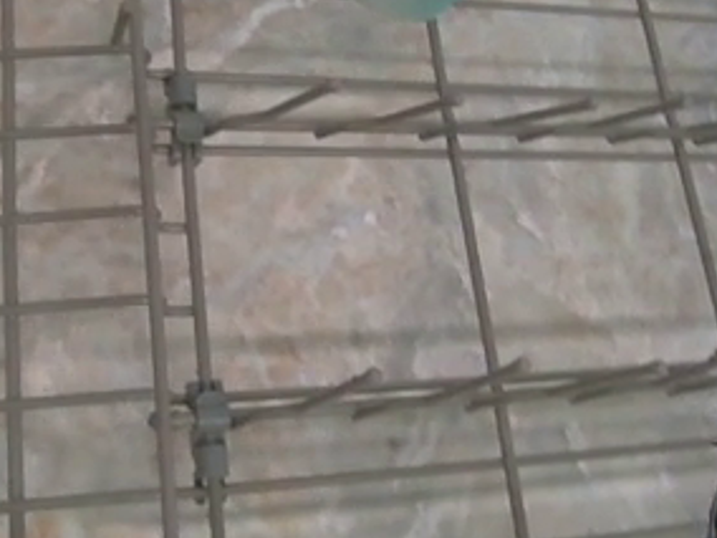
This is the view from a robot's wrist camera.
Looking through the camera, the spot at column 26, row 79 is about 36.3 centimetres away.
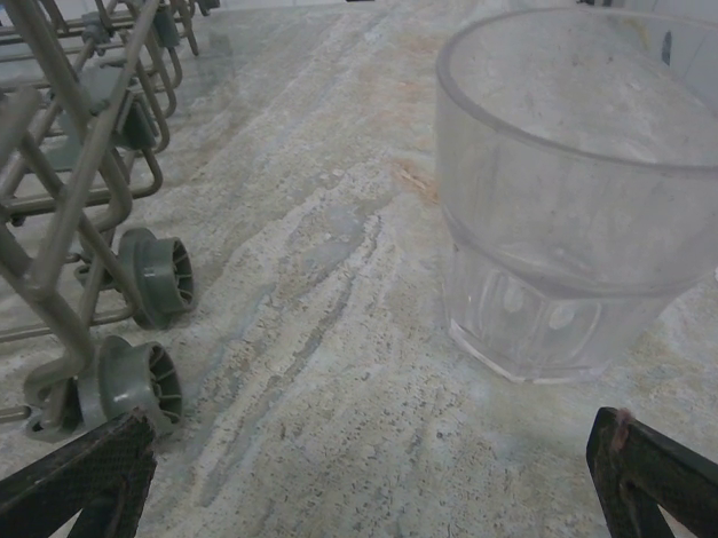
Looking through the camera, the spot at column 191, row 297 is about 17.2 centimetres away.
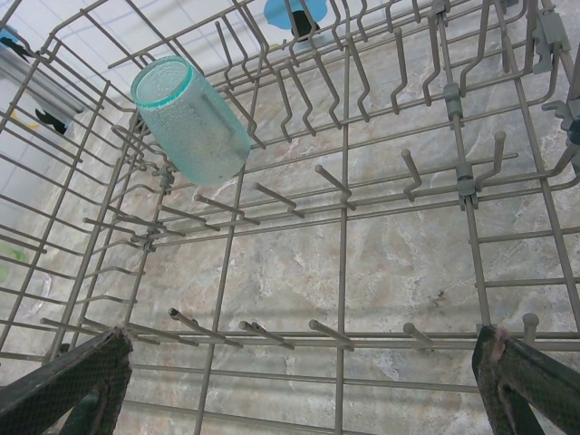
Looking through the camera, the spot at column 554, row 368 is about 6.8 centimetres away.
